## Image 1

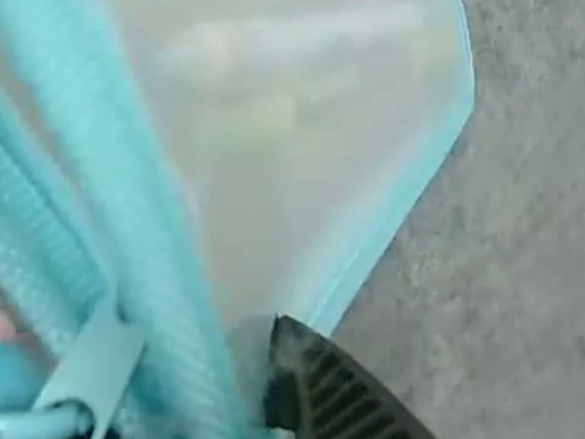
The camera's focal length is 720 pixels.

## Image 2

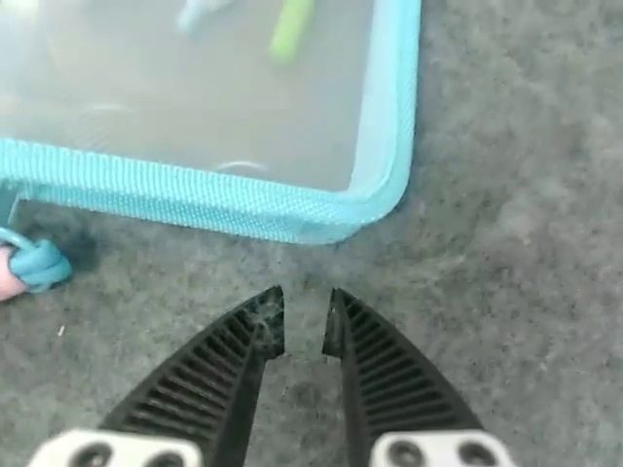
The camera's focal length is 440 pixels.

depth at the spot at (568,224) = 6.5 inches
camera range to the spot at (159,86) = 5.9 inches
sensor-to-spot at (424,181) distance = 6.2 inches
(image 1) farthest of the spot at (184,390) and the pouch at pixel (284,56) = the pouch at pixel (284,56)
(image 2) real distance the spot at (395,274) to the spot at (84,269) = 3.9 inches
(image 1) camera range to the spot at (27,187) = 4.6 inches
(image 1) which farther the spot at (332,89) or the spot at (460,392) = the spot at (460,392)
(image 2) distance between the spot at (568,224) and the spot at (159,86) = 6.1 inches
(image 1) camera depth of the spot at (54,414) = 3.7 inches
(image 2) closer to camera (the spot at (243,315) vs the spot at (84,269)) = the spot at (243,315)
